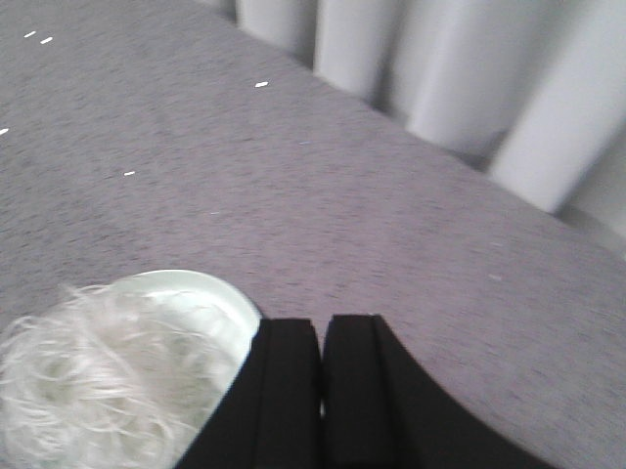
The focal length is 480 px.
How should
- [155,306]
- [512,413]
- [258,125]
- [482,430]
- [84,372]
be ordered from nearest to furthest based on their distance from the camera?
[482,430]
[84,372]
[512,413]
[155,306]
[258,125]

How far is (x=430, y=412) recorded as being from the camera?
73 millimetres

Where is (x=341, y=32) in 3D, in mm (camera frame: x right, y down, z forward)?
(35, -207, 525)

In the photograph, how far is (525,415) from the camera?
14.94 inches

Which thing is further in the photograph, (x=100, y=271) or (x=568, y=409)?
(x=100, y=271)

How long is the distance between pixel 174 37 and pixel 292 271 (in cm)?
36.8

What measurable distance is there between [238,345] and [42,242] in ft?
0.70

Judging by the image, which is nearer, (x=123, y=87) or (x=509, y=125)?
(x=509, y=125)

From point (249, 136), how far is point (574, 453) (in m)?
0.41

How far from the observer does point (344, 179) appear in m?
0.50

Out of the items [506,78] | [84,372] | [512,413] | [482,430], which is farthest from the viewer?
[506,78]

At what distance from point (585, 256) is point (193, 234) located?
0.37 m

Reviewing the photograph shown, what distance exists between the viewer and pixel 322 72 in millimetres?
586

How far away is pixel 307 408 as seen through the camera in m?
0.08

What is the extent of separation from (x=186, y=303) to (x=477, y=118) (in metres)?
0.34

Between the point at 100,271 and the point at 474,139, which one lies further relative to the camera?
the point at 474,139

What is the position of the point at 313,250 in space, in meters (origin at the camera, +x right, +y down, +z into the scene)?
(0.003, 0.026, 0.454)

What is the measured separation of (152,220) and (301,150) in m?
0.17

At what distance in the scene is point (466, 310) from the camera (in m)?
0.43

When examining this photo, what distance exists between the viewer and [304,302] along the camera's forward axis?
42.4 cm

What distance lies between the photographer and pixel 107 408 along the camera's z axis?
313 mm

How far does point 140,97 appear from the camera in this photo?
1.837 ft

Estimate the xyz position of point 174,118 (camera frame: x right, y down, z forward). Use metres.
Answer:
(-0.152, -0.118, 0.543)
